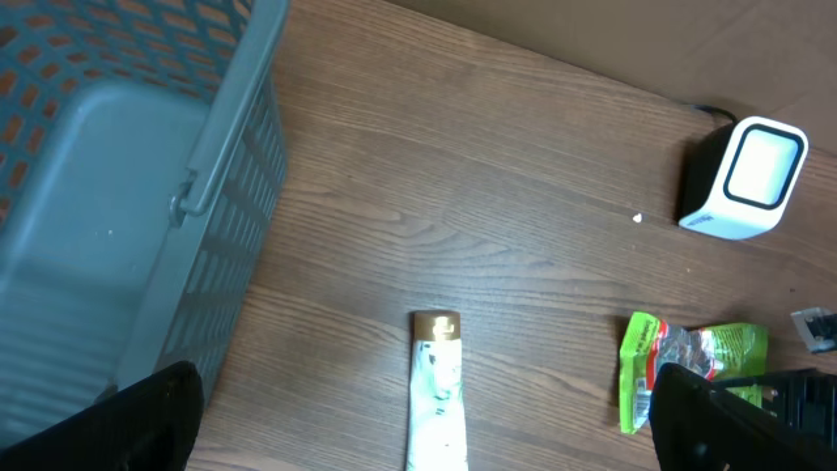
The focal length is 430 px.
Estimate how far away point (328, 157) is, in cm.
48.1
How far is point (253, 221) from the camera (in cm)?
37.3
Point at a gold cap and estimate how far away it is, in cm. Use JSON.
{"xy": [434, 322], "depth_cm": 43.0}
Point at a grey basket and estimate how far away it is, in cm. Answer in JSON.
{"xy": [144, 145], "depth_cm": 45.7}
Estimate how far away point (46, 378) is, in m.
0.411
